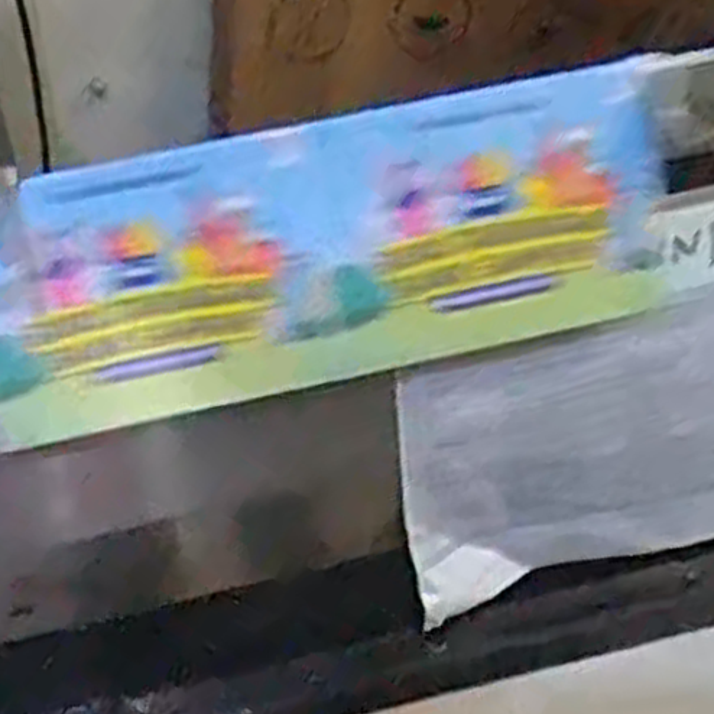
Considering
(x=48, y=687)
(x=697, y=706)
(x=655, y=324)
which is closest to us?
(x=697, y=706)

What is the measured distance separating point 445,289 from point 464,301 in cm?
1.0

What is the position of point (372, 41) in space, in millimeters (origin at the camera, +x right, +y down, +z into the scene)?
(9, -282, 1020)

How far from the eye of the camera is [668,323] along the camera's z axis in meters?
0.53

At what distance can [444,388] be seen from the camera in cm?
50.2

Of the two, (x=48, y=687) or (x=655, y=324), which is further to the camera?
(x=48, y=687)

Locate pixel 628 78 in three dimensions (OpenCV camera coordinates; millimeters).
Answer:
(113, -116, 493)

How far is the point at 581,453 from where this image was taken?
0.56 meters

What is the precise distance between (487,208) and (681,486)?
20.5 cm

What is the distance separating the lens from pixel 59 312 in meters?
0.45

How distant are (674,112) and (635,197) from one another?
3.8cm

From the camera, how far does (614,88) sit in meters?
0.49

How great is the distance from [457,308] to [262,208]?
0.324 ft

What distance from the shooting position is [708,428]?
572 mm

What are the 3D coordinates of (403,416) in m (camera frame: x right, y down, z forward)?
(0.021, 0.029, 0.507)

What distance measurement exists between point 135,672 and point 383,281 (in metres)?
0.29

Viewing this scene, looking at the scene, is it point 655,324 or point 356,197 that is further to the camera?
point 655,324

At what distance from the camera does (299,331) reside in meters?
0.47

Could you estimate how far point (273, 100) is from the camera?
1.09m

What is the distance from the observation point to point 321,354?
47.4 cm

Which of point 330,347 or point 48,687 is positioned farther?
point 48,687

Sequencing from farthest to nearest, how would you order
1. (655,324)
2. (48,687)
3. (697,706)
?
1. (48,687)
2. (655,324)
3. (697,706)

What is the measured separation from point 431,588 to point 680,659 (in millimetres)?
135
